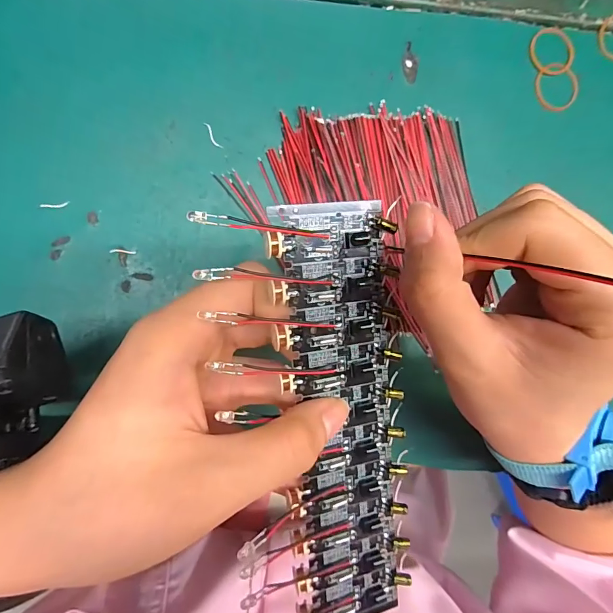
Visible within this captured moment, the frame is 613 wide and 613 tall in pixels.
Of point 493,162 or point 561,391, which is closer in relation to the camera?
point 561,391

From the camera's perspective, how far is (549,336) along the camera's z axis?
0.125 m

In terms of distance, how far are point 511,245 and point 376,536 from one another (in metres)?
0.123

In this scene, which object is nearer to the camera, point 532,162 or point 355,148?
point 355,148

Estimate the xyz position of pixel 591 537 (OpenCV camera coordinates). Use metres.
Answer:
(0.163, 0.132, 0.239)

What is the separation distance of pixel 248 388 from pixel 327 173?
14.5 cm

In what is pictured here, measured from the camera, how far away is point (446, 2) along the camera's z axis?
26.5cm

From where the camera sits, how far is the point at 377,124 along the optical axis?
0.245 m

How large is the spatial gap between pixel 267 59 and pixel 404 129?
0.096 metres

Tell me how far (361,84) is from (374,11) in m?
0.050

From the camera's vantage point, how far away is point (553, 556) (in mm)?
250

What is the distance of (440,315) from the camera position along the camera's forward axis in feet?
0.414

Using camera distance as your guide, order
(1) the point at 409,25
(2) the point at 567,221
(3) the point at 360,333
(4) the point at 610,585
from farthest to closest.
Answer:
1. (1) the point at 409,25
2. (4) the point at 610,585
3. (3) the point at 360,333
4. (2) the point at 567,221

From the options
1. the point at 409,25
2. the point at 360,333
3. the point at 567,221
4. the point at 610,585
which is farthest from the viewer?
the point at 409,25

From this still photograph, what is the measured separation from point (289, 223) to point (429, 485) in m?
0.390

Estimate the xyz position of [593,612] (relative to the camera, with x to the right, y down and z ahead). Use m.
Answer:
(0.144, 0.154, 0.211)

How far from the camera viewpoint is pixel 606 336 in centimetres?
11.3

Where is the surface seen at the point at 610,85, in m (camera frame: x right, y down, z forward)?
(0.215, -0.157, 0.289)

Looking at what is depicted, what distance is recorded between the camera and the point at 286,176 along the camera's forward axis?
0.250m

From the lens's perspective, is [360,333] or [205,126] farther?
[205,126]

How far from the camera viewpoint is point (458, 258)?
12.7cm

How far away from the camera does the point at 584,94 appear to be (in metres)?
0.284

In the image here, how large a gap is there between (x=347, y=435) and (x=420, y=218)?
0.083 m
